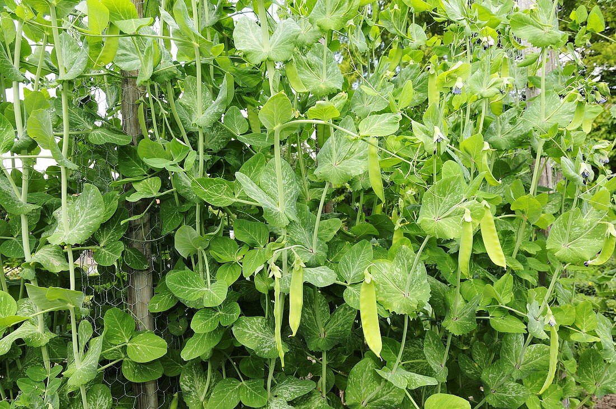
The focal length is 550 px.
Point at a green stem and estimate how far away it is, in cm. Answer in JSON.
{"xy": [65, 189], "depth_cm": 57.2}
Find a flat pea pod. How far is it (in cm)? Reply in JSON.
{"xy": [278, 316], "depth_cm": 49.3}
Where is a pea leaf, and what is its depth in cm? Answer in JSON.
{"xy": [401, 282], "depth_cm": 56.0}
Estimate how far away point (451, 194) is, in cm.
53.4
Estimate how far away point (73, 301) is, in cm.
57.5
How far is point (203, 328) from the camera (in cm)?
56.9
